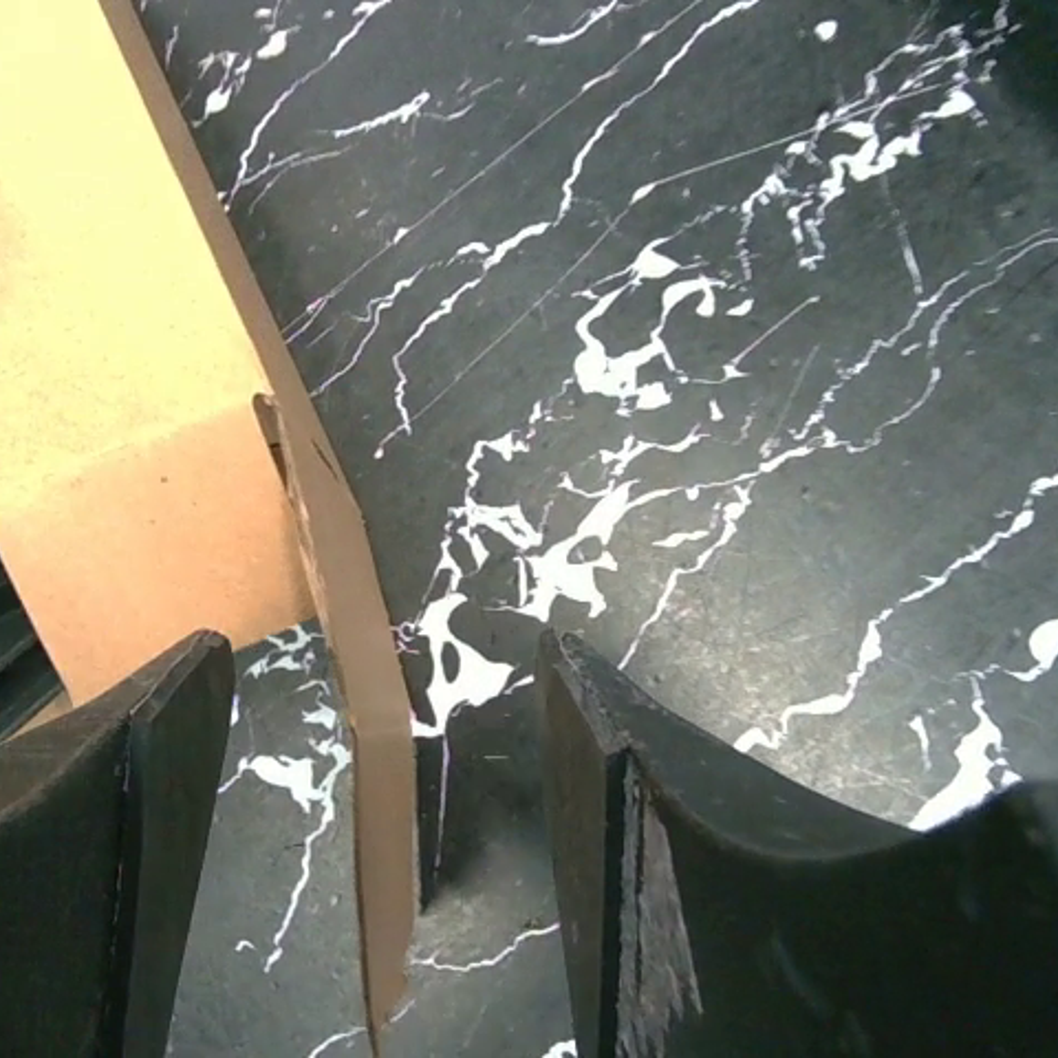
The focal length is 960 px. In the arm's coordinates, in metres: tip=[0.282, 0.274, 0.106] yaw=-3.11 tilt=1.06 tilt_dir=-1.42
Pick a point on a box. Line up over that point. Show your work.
Box: pixel (87, 333)
Where the gripper would land: (463, 672)
Offset right in the picture ≈ -0.046 m
Offset up in the picture ≈ 0.051 m
Picture right, in the arm's axes = (cos(yaw), sin(yaw)) = (cos(-3.11), sin(-3.11)) = (-1.000, -0.032)
Picture up, in the arm's axes = (-sin(yaw), cos(yaw)) = (0.032, -1.000)
Move = offset right × picture right + offset up × picture up = -0.046 × (-1.000, -0.032) + 0.051 × (0.032, -1.000) = (0.048, -0.050) m
Goal = tip + move = (0.282, 0.274) + (0.048, -0.050) = (0.330, 0.224) m
Distance to move = √(0.048² + (-0.050)²) = 0.069 m
Lined up to begin with (within 0.02 m)? 0.069 ≥ 0.02, so no
